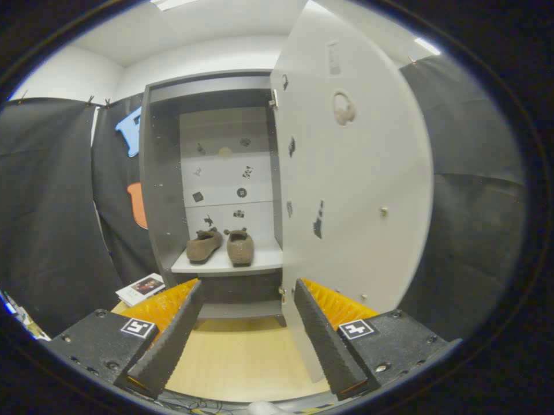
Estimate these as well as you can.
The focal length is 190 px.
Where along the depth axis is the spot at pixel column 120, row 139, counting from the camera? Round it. 73 cm or so.
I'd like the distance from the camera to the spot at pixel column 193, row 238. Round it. It's roughly 67 cm from the lens.
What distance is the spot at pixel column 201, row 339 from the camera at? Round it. It's about 45 cm away.
